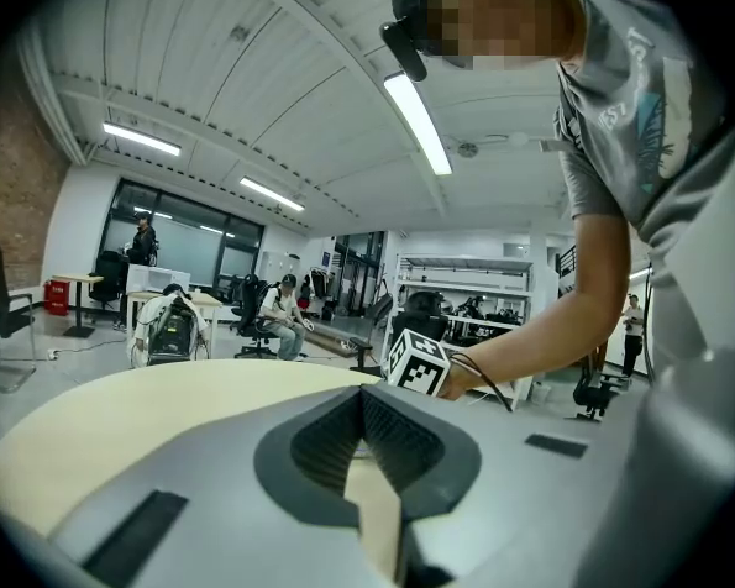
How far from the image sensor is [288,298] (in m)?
2.381

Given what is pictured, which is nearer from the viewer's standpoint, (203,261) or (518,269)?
(518,269)

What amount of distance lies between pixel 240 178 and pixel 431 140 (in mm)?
3408

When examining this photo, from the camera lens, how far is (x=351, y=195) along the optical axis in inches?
127.78

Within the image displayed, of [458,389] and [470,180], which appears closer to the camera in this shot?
[458,389]

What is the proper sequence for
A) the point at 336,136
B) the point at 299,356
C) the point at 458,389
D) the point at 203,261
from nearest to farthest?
the point at 458,389 < the point at 336,136 < the point at 299,356 < the point at 203,261

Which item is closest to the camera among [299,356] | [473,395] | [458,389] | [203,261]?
[458,389]

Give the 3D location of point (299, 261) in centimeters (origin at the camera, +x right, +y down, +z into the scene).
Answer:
(-183.3, -89.0, 479.7)

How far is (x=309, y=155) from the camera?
7.249 feet

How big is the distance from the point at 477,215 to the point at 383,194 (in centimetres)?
170.9

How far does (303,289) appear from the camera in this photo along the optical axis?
528.7 centimetres

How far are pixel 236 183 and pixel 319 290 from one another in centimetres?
353.4

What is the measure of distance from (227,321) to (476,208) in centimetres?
572.1

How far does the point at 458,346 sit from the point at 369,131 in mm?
2944

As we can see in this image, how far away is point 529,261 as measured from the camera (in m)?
1.976

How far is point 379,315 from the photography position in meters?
2.920

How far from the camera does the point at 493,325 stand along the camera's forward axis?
214.9 cm

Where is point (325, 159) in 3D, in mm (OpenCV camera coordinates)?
(-593, -1947, 2311)

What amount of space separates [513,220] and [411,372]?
140.76 inches

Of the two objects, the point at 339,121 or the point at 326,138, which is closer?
the point at 339,121

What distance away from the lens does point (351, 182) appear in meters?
2.831

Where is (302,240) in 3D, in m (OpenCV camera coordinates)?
(-1.935, -1.603, 5.210)

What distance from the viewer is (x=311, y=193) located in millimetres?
3116
